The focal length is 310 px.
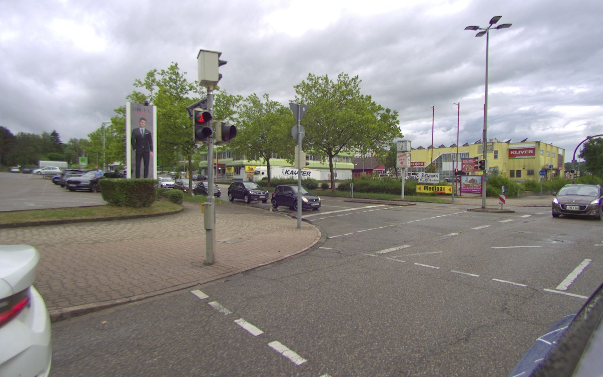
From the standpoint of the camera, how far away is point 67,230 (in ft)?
27.3

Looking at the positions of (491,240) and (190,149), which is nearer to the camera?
(491,240)

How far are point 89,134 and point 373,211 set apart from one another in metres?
63.6

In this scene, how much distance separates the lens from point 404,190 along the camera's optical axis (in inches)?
1150

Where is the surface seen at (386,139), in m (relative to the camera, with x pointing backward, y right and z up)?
(-29.76, 8.50, 4.13)

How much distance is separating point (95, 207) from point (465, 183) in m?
30.8

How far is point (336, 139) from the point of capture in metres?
28.9

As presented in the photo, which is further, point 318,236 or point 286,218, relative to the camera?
point 286,218

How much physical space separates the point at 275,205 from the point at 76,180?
1346cm

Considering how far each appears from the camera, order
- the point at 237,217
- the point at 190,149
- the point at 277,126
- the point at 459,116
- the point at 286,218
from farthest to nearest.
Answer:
the point at 277,126, the point at 459,116, the point at 190,149, the point at 286,218, the point at 237,217

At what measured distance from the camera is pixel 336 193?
33.2 metres

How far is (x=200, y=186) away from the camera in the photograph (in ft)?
98.6

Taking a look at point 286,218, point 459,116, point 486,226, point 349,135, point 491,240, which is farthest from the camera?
point 459,116

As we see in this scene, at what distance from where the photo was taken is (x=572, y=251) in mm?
7175

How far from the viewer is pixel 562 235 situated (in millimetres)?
9471

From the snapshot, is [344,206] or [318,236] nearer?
[318,236]

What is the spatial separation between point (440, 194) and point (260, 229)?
83.9ft

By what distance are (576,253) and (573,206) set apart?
9.90 metres

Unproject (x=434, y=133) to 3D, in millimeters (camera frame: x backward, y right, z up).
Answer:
(-32067, 14058, 5122)

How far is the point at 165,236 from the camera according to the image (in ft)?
27.3

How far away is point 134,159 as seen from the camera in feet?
58.3

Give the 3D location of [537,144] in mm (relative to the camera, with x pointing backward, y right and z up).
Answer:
(-77588, 59792, 9607)

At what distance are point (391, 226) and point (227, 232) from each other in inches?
244
